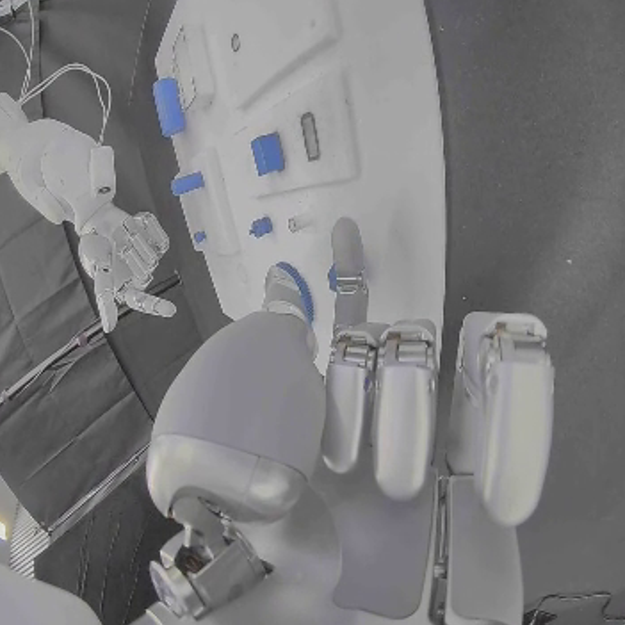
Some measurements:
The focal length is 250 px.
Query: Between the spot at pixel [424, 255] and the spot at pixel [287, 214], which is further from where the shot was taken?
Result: the spot at pixel [287, 214]
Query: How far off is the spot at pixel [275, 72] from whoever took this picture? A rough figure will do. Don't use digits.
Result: five inches
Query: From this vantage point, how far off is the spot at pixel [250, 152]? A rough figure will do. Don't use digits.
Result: seven inches
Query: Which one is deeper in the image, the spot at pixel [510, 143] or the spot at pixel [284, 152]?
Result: the spot at pixel [284, 152]
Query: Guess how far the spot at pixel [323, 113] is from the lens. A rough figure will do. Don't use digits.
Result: five inches
